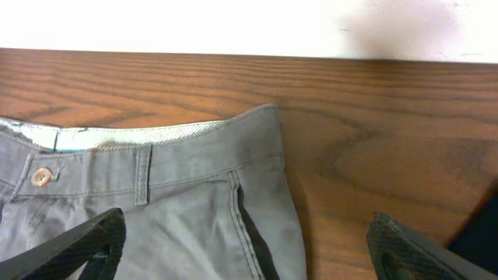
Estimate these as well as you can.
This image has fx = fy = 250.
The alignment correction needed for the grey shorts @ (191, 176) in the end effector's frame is 4 centimeters to the left and 4 centimeters down.
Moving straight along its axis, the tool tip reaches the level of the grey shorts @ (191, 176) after 10 centimeters.
